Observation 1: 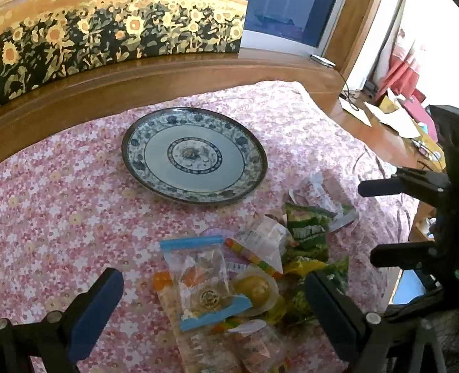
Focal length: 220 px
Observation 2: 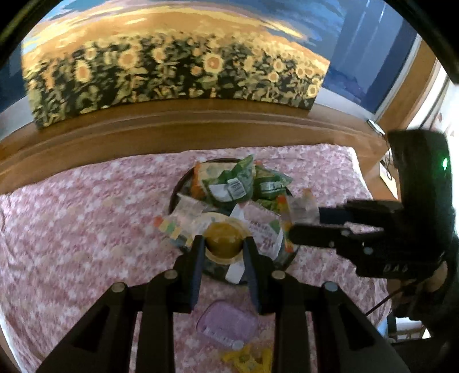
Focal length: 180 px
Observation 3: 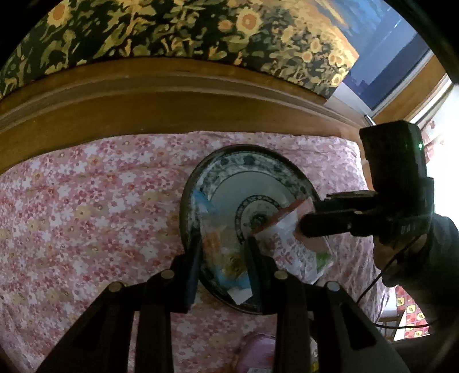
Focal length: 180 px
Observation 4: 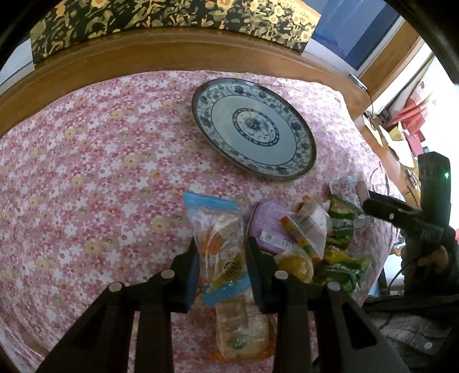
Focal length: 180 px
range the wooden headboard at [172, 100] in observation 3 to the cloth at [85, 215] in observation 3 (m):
0.117
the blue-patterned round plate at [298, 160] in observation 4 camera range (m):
0.208
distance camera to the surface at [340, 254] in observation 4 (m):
0.140
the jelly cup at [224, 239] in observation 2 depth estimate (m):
0.118
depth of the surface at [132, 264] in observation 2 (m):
0.167
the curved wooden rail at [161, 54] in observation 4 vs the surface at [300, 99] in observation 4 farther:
surface at [300, 99] in observation 4
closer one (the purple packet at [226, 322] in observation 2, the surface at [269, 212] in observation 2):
purple packet at [226, 322] in observation 2
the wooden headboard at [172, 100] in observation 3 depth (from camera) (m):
0.125
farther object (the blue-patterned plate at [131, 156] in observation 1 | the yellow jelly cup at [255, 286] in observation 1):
blue-patterned plate
